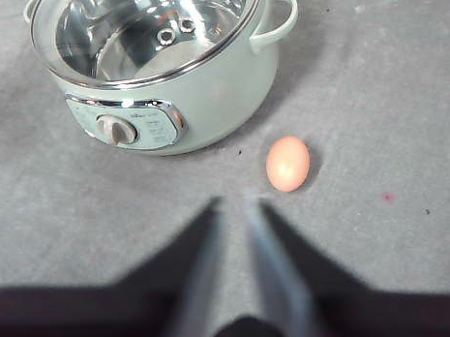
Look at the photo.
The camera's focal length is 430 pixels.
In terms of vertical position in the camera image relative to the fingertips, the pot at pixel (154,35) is further up.
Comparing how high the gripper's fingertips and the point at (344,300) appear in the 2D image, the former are higher.
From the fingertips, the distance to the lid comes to 44 centimeters.
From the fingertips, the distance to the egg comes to 30 centimeters.
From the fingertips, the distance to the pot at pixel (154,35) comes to 45 centimeters.
